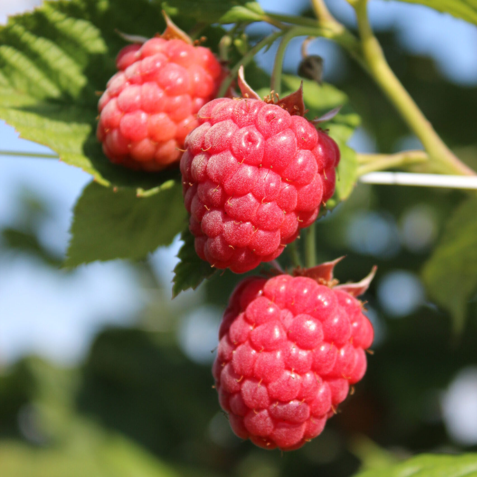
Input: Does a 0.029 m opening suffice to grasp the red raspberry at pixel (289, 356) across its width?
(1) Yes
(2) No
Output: (1) Yes
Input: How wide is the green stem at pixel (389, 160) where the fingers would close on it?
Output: 0.002 m
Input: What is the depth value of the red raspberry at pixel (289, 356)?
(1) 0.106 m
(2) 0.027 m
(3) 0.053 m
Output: (1) 0.106 m
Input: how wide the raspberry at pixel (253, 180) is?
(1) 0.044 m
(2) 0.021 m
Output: (2) 0.021 m
